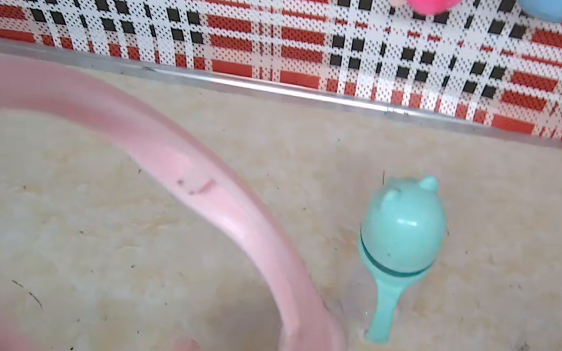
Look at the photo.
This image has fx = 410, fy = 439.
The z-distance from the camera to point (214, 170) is 11.5 cm.
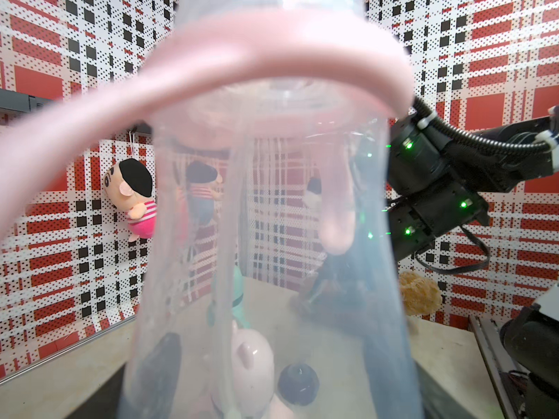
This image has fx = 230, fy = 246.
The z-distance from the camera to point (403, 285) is 54.9 cm.
